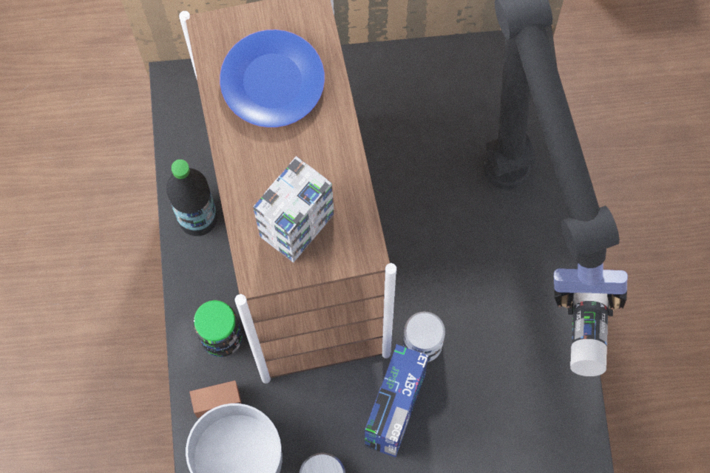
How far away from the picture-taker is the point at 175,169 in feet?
9.13

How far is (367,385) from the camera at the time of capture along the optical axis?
2.98m

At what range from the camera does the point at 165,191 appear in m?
3.09

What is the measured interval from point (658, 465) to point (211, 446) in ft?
3.92

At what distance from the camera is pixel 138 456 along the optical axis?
3663 millimetres

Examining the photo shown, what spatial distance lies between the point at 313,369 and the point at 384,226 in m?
0.31

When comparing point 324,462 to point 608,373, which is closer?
point 324,462

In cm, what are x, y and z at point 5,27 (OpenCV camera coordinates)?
(-86.6, -51.8, 395.9)

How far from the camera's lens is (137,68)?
154.59 inches

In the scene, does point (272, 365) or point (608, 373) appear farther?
point (608, 373)

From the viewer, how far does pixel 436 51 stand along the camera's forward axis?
316.5 centimetres

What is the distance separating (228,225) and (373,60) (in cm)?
84.5

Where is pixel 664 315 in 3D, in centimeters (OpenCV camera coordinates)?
(72.5, 18.6, 374.4)

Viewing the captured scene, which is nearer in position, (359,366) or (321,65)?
(321,65)

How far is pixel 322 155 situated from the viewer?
8.029ft

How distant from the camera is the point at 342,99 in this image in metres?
2.47

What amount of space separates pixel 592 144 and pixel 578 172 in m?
1.35

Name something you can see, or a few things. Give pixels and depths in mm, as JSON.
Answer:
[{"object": "can", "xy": [424, 334], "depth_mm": 2894}, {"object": "bottle", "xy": [589, 334], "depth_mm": 2716}]
